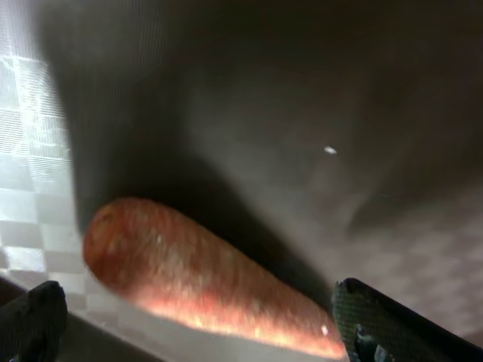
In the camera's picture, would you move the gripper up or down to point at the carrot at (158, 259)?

up

